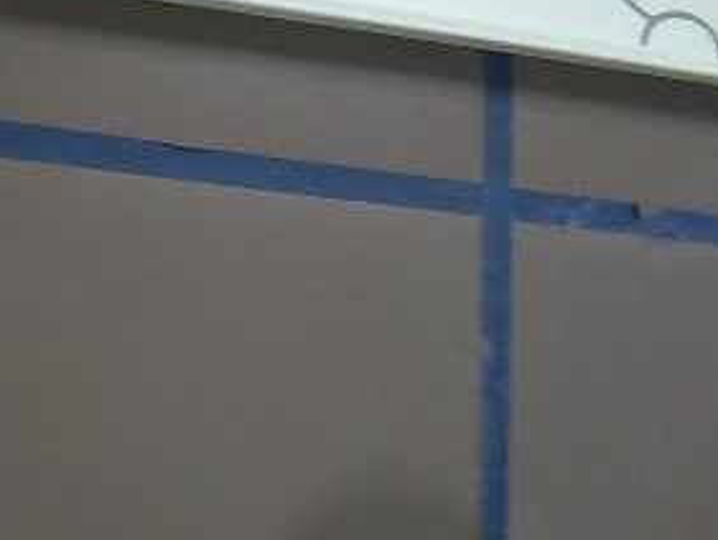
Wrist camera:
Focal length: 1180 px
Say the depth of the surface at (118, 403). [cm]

~30.8 cm

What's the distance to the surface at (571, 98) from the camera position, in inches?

~14.8 in

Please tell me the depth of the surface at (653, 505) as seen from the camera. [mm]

~370 mm

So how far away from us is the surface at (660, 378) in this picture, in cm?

~37.7 cm

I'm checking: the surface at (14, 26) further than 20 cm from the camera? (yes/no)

yes

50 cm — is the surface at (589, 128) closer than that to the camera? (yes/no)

yes

